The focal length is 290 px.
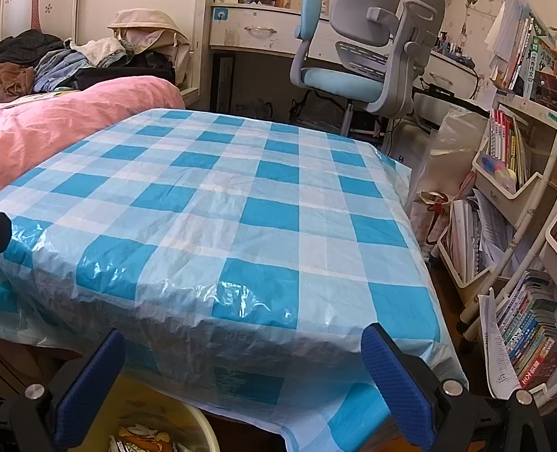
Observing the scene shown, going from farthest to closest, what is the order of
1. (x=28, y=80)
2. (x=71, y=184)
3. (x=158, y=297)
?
(x=28, y=80)
(x=71, y=184)
(x=158, y=297)

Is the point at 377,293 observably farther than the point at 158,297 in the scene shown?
Yes

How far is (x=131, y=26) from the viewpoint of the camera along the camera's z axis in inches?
31.77

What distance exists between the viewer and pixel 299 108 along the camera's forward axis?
1.527 m

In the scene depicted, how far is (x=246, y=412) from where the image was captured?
242 mm

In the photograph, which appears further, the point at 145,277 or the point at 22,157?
the point at 22,157

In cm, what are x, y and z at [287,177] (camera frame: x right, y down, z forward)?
(1.3, -6.2, 37.0)

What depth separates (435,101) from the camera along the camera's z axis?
3.039 ft

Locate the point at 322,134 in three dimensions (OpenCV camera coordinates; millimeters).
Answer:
(91, -184, 564)

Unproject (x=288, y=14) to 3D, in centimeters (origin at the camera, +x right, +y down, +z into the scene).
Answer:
(7.1, -85.9, 95.7)

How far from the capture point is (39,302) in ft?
0.679

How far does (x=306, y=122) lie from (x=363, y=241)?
135.7 cm

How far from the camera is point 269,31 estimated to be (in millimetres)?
1001

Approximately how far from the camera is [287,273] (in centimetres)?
21.6

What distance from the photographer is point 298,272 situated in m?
0.219

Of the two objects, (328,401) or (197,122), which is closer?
(328,401)

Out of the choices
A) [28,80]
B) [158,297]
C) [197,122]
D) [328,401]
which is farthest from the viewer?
[28,80]

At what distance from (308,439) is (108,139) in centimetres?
49.7

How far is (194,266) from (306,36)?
2.728 ft

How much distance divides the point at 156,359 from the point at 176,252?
9.6 cm

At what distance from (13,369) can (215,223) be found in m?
0.397

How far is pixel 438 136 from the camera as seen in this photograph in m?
0.801

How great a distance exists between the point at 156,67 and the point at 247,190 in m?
0.831
